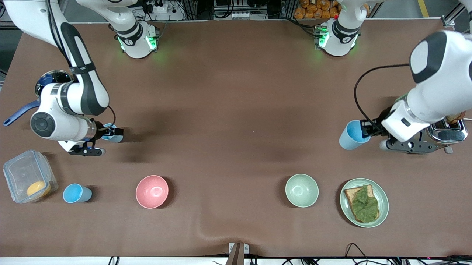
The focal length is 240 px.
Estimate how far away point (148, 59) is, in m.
1.28
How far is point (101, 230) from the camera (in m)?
0.99
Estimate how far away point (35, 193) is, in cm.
98.2
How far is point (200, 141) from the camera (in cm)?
111.5
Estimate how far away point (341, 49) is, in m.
1.21
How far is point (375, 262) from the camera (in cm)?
93.9
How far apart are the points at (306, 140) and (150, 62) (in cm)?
88.2
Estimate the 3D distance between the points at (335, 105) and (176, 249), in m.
0.95
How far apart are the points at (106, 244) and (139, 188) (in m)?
0.25
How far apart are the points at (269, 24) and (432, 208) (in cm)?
114.4
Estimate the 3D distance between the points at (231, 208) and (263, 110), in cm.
46.9
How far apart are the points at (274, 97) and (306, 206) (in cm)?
52.0
